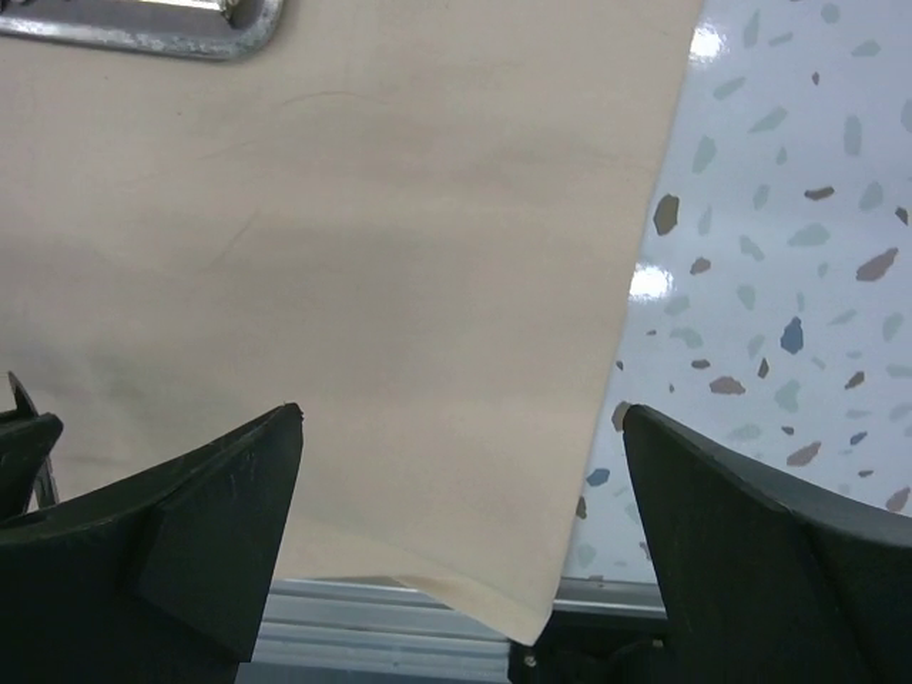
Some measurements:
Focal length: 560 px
The approach-axis offset between the TCP and the small rectangular shiny steel tray at pixel x=194, y=29 is 19.4cm.
The small rectangular shiny steel tray at pixel x=194, y=29 is positioned to the gripper's left.
